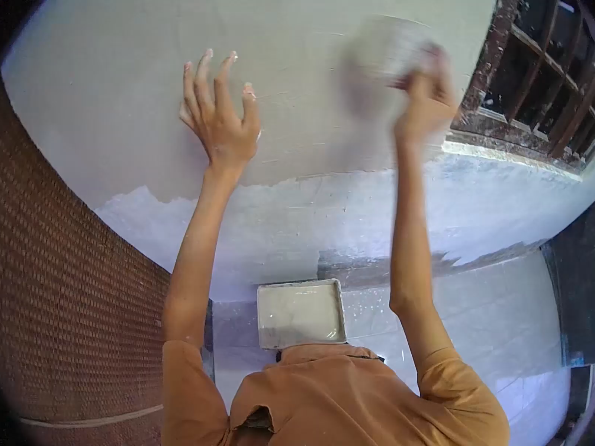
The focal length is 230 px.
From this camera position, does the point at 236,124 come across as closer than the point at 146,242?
Yes

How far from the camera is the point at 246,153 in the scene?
27.2cm

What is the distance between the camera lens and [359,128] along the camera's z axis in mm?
353

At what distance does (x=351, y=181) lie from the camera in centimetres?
48.1

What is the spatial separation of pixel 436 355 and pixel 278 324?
2.591ft

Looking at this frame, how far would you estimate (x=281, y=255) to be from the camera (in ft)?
2.680

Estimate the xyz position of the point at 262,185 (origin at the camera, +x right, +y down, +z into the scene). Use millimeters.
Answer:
(-75, -80, 485)

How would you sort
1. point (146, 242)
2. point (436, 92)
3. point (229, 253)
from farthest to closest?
point (229, 253) > point (146, 242) > point (436, 92)

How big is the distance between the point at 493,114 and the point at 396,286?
454 mm

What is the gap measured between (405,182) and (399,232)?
0.245ft

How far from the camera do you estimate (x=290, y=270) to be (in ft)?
3.157

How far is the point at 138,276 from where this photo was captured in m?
0.841

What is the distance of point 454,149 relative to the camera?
0.390 metres

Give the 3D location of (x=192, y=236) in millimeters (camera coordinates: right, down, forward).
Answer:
(-132, 17, 265)

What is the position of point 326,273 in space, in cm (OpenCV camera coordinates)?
(13.9, 24.8, 108.6)

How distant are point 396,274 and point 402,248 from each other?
4.3 cm

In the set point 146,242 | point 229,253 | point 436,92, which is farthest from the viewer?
point 229,253

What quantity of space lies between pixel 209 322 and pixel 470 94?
1.685 m

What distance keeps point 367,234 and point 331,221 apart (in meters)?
0.163

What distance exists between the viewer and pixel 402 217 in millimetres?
288

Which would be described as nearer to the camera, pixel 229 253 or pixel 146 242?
pixel 146 242

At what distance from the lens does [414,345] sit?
0.836ft
